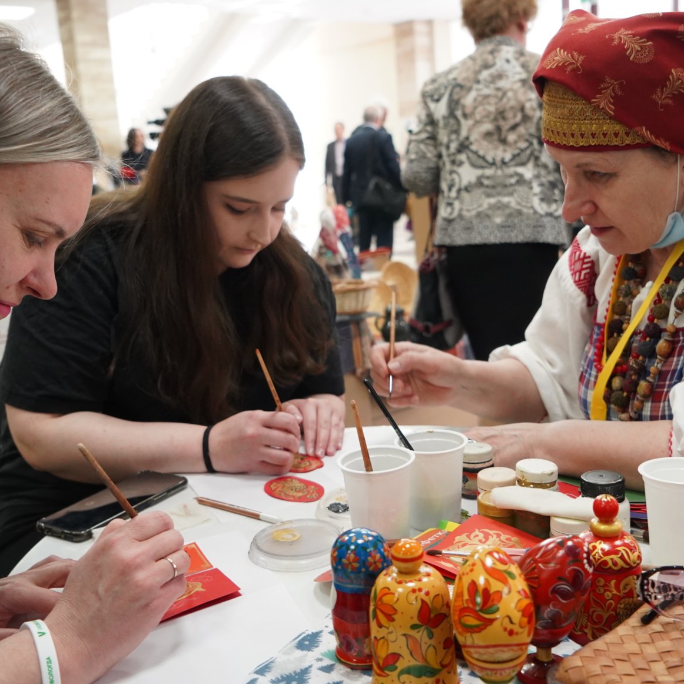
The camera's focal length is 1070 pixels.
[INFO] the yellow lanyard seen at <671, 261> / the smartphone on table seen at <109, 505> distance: 64 cm.
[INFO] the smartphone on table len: 15 cm.
